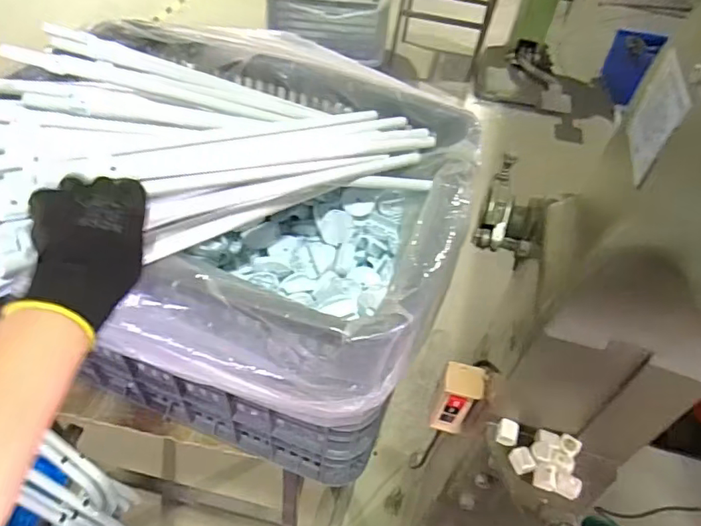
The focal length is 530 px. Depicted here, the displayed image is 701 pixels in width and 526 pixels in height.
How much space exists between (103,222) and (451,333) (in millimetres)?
1719

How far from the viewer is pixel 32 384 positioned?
0.318m

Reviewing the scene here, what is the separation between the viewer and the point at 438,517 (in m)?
0.942

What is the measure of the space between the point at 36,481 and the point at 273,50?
0.762 metres

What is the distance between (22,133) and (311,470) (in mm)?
565

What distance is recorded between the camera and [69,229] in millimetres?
391

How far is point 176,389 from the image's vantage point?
0.721m

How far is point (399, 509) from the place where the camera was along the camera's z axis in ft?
4.344

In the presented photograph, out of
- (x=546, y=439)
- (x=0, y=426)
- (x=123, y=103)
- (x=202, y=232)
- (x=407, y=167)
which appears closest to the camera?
(x=0, y=426)

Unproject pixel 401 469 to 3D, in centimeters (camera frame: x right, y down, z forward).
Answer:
(13.8, 55.3, 141.9)

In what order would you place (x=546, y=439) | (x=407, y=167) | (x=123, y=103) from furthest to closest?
(x=407, y=167)
(x=123, y=103)
(x=546, y=439)

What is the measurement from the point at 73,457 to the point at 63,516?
0.294 feet

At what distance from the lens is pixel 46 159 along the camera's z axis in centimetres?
51.5

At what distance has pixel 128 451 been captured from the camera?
150.0cm

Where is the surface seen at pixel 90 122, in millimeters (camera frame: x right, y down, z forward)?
(-307, -166, 625)

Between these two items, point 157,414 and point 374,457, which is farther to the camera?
point 374,457

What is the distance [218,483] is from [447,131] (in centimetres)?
120.1

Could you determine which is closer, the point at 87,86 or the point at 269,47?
the point at 87,86

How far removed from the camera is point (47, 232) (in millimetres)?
396

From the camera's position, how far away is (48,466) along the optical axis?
84.2 centimetres

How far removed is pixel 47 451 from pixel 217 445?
0.930ft

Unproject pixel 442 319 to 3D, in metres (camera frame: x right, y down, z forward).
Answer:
(0.354, 0.219, 2.038)

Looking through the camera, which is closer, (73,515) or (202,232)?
(202,232)
